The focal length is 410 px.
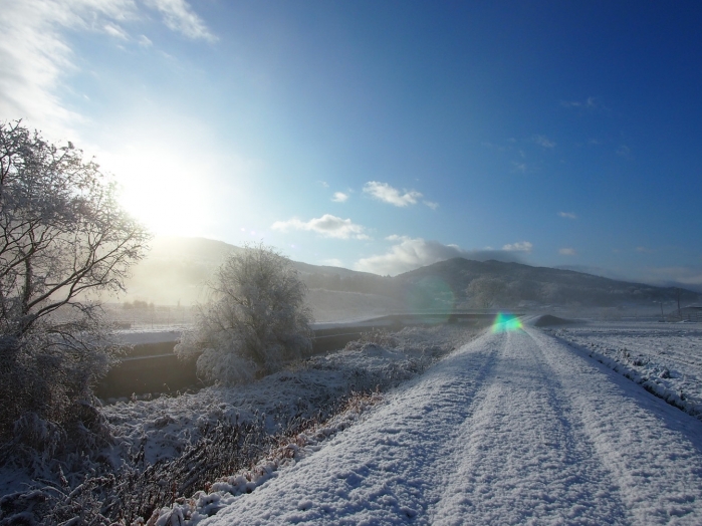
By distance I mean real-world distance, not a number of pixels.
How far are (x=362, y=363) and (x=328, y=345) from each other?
12.0 m

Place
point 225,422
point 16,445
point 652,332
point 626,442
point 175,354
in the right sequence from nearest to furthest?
point 626,442 → point 16,445 → point 225,422 → point 175,354 → point 652,332

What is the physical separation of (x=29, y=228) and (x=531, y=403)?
1434 centimetres

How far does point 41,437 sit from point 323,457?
777cm

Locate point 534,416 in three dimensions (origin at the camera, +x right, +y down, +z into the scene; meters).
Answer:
(4.22, 3.55, 9.46)

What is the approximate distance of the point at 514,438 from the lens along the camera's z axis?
7.86m

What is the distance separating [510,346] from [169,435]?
22.2m

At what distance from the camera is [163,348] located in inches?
1129

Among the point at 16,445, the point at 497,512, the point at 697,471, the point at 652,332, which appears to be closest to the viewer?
the point at 497,512

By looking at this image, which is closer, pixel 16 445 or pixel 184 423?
pixel 16 445

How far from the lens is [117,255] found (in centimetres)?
1276

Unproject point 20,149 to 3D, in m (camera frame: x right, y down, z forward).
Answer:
(-8.71, -2.97, 10.78)

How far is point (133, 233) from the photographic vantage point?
1296cm

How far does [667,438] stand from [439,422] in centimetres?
419

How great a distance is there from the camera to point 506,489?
18.4 ft

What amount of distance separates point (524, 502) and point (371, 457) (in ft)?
7.62

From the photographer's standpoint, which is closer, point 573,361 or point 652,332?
point 573,361

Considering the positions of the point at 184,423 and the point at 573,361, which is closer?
the point at 184,423

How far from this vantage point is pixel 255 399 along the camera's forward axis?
58.3ft

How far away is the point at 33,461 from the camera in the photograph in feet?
31.4

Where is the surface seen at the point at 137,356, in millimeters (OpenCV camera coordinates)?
(-13318, 5911, 25321)

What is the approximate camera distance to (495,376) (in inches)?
604

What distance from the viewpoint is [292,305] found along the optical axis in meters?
26.0
